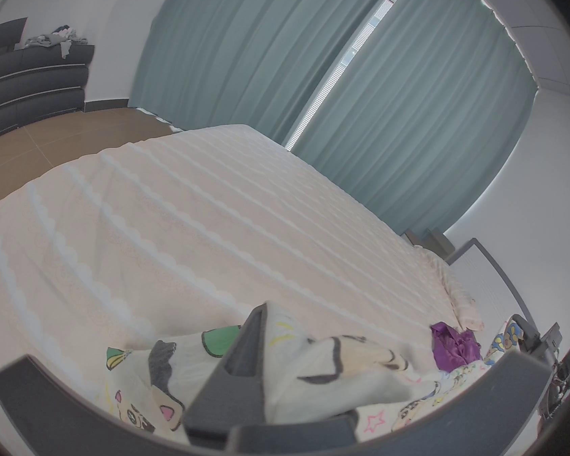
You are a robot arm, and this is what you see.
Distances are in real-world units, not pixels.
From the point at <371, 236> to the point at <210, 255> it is 65.7 cm.
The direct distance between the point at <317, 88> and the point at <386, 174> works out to 82.3 cm.
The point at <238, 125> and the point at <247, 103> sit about 46.7 cm from each other.
